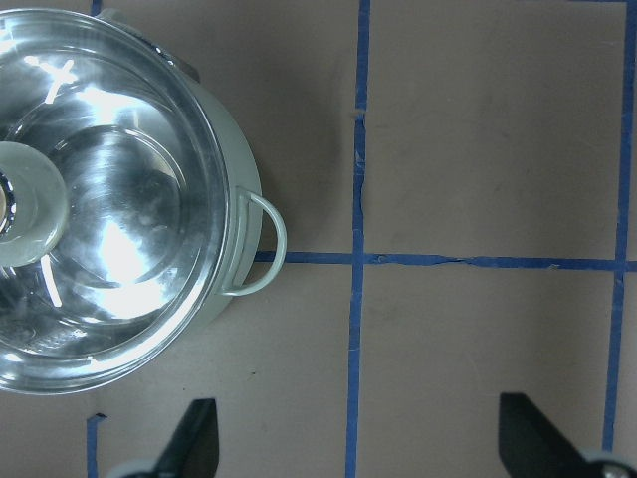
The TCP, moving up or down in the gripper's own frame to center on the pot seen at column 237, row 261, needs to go 0.027 metres up.
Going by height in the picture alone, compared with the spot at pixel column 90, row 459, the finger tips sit higher.
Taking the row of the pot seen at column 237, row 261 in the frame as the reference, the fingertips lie below it.
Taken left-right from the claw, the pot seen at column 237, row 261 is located 0.072 metres to the left.
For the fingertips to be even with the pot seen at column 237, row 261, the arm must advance 0.170 metres.
